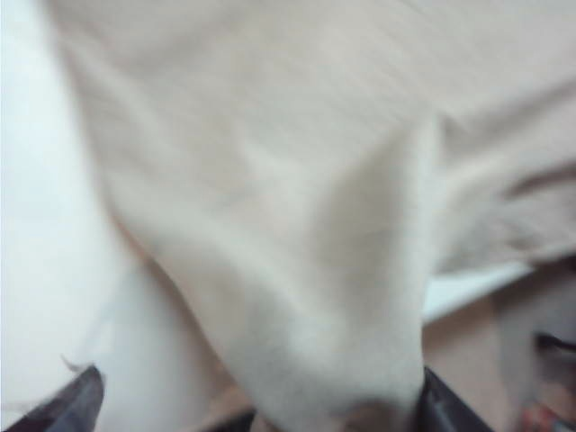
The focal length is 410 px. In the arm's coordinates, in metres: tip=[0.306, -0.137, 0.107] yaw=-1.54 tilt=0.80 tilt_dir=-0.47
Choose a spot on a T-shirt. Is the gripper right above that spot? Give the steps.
T-shirt: pixel (297, 207)
Where the gripper would land: (184, 341)
Offset right in the image ~ 0.048 m
Offset up in the image ~ 0.059 m
Image right, in the arm's axes = (cos(yaw), sin(yaw)) = (cos(-1.54), sin(-1.54)) = (0.031, -1.000)
Image up, in the arm's axes = (-sin(yaw), cos(yaw)) = (1.000, 0.031)
Move = offset right * image right + offset up * image up = 0.048 * (0.031, -1.000) + 0.059 * (1.000, 0.031) = (0.060, -0.046) m
Goal = tip + move = (0.306, -0.137) + (0.060, -0.046) = (0.366, -0.183) m
Distance to move = sqrt(0.060**2 + (-0.046)**2) = 0.076 m
Lined up (within 0.02 m)? 0.076 >= 0.02, so no
